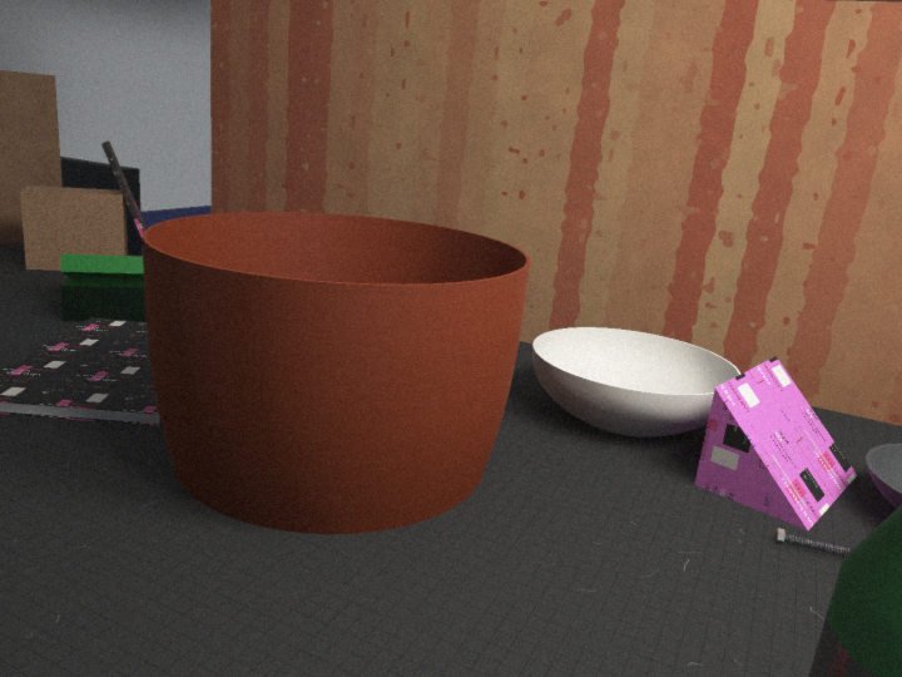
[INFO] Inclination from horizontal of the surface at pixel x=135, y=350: 0°
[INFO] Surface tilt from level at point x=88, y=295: 90°
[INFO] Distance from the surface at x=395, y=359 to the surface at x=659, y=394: 8.9 inches
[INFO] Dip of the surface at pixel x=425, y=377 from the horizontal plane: 88°
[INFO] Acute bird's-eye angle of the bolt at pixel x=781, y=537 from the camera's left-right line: 19°
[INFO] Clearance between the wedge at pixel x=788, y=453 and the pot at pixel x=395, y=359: 5.1 inches
